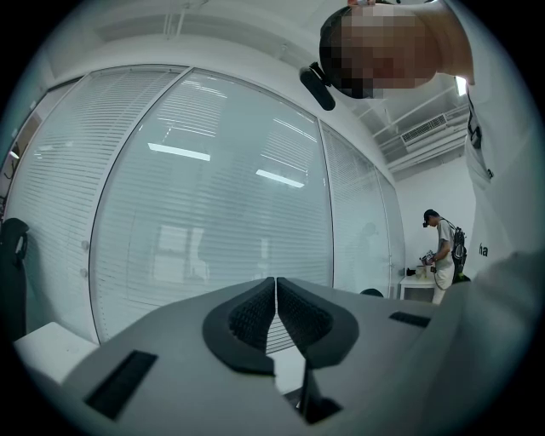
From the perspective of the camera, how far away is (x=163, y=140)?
366 mm

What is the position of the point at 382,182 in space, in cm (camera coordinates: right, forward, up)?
(146.2, 139.7, 45.0)

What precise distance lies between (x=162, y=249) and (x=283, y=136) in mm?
773

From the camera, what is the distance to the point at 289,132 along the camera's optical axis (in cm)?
69.6

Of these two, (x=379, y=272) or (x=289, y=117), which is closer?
(x=289, y=117)

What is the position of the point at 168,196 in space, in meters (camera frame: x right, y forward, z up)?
(-0.352, 0.356, 0.066)

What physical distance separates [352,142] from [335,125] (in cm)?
28.5

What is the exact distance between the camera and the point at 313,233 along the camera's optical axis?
616mm

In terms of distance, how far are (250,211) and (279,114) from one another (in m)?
0.68

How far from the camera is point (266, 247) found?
49.1 cm

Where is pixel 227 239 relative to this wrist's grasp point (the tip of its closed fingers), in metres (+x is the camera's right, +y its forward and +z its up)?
(-0.168, 0.319, -0.029)

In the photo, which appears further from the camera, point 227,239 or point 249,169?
point 249,169

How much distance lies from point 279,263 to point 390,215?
1676mm

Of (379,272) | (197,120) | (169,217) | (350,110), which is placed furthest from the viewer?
(350,110)

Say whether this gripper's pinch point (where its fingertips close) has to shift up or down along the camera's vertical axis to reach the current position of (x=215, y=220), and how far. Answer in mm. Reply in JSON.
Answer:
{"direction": "up", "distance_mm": 40}

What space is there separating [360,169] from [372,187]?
9.90 inches

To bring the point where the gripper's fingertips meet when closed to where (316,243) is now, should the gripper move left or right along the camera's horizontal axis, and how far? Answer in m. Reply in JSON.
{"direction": "right", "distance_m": 0.202}

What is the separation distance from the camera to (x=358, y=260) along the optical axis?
0.76 m

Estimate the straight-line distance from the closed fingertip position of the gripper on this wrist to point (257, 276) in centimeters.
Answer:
38.7

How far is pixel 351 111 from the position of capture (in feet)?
5.07

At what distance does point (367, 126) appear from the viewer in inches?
68.18

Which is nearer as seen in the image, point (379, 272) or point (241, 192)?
point (241, 192)

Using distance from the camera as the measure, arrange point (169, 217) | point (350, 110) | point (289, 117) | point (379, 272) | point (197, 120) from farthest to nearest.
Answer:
point (350, 110), point (379, 272), point (289, 117), point (197, 120), point (169, 217)

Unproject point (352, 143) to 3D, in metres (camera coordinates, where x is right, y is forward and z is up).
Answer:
(0.811, 1.110, 0.755)

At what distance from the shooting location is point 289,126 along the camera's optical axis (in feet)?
2.34

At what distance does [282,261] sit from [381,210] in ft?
4.27

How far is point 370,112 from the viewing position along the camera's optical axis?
145.8 centimetres
